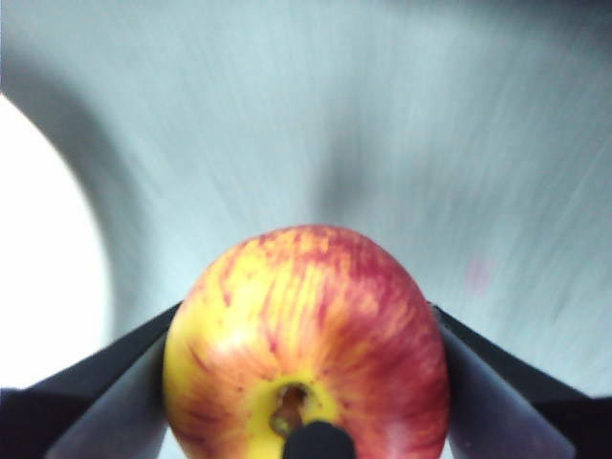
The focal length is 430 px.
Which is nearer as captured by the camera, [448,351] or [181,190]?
[448,351]

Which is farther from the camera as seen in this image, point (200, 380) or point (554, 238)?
point (554, 238)

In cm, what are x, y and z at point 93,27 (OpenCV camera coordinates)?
(-11.1, -10.1, 21.8)

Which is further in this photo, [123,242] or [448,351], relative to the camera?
[123,242]

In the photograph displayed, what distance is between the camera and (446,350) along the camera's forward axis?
0.11 meters

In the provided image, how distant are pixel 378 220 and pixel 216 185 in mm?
82

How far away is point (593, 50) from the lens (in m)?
0.19

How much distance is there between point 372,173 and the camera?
0.679 feet

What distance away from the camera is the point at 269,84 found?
0.21m

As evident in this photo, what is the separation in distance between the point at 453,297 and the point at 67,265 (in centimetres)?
18.6

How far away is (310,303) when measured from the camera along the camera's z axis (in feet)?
0.28

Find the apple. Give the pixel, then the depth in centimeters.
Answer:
[307,350], 8.3 centimeters

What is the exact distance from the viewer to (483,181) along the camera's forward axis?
20.2 centimetres

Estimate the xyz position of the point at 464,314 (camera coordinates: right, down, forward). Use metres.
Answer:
(0.071, 0.041, 0.204)

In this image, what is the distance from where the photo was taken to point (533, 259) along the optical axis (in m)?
0.20

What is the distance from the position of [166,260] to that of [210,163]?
0.05 meters

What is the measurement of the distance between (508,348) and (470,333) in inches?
4.22

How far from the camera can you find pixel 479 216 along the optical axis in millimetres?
202
